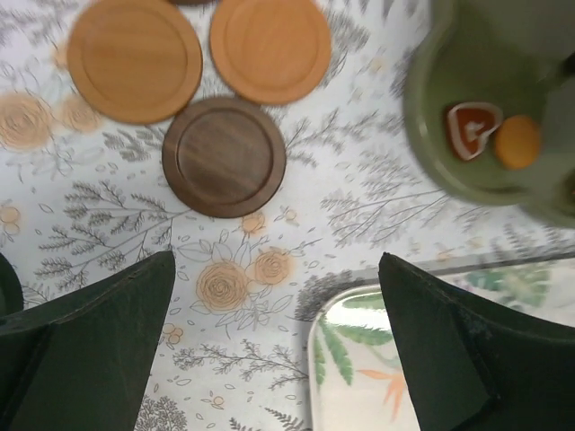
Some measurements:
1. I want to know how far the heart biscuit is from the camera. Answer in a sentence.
It's roughly 279mm from the lens.
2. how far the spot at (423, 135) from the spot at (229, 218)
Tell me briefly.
Around 162mm.
